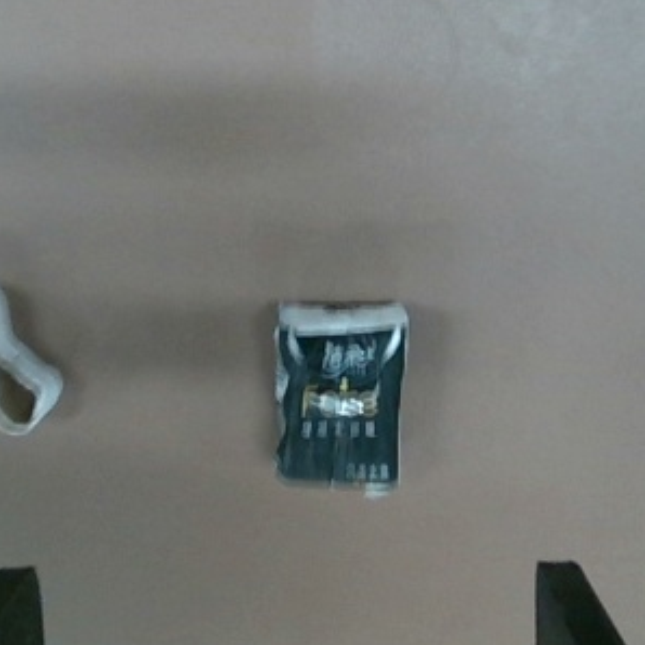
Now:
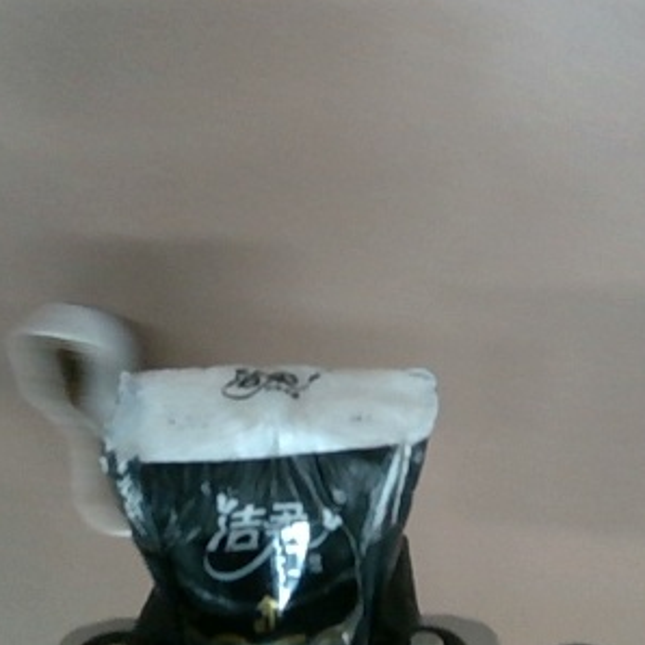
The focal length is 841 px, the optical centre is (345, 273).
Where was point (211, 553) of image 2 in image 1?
moved
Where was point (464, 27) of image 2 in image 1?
[187, 80]
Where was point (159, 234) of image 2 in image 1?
[21, 226]
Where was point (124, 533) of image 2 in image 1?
[21, 433]
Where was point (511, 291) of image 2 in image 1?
[244, 242]
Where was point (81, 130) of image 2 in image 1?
out of view
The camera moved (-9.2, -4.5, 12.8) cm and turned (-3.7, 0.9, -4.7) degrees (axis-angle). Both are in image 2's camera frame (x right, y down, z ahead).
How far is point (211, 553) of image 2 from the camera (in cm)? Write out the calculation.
In image 1: it moved, so can't triangulate
Depth by eye ≈ 11.4 cm
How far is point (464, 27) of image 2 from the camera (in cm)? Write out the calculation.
In image 1: (187, 80)
Lens distortion: small
Without the rotation = (187, 80) rotated by (3.7, -0.9, 4.7) degrees = (189, 8)
Parallax in x = 189 − 464 = -275 px
Pixels from centre = 189 − 345 = -156 px
Depth = (focal length × move right − pixels from centre × move ahead) ÷ parallax = (841 × (-9.2) − (-156) × 12.8) ÷ (-275) = (-7737.2 − (-1996.8)) ÷ (-275) = -5740.4 ÷ (-275) = 20.9 cm
